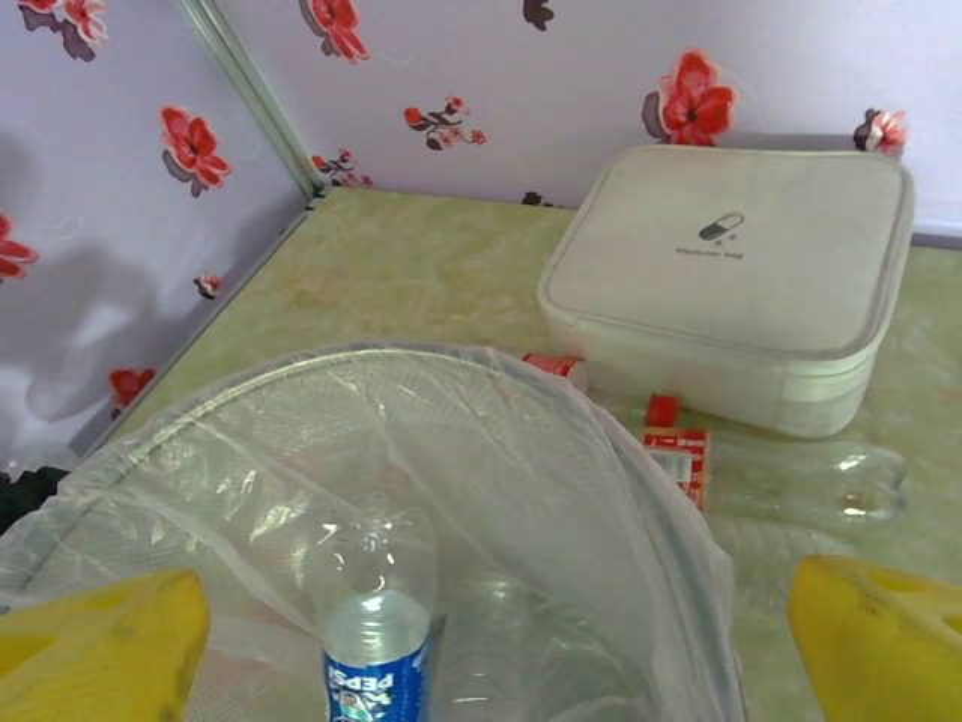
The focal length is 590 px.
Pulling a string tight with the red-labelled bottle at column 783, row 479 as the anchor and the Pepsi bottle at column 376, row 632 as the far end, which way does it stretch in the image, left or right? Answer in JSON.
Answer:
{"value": "left"}
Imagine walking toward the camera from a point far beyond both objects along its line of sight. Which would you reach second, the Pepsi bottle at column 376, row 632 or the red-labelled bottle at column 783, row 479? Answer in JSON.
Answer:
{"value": "the Pepsi bottle"}
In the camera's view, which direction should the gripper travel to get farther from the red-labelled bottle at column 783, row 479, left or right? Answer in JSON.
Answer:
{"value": "left"}
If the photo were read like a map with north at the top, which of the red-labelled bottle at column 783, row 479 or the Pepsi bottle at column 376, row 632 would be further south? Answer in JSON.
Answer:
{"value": "the Pepsi bottle"}
